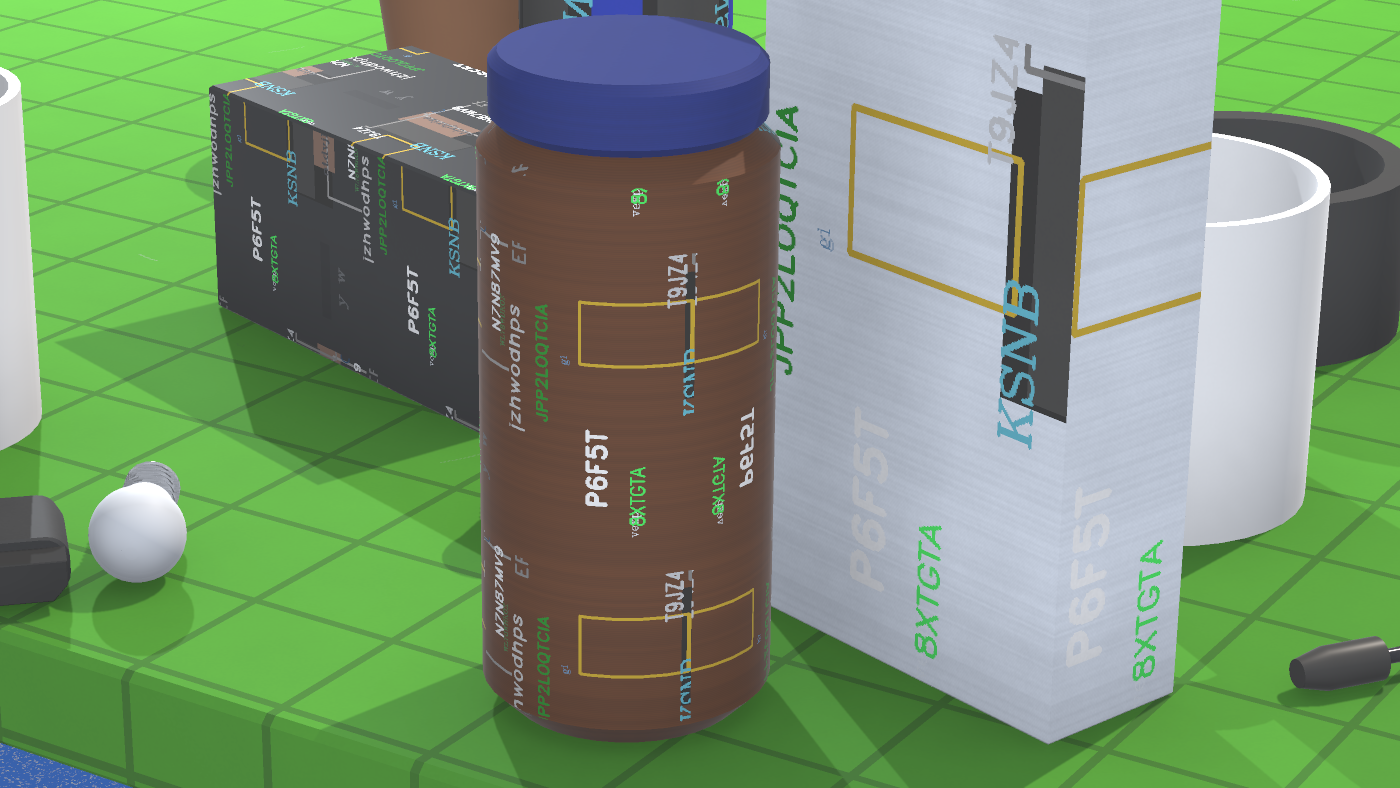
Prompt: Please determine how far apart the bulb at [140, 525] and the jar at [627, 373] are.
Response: 0.155 m

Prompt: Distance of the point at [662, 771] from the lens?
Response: 0.697 m

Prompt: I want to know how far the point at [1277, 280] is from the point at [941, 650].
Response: 0.135 m

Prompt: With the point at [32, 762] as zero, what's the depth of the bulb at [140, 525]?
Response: -1.292 m

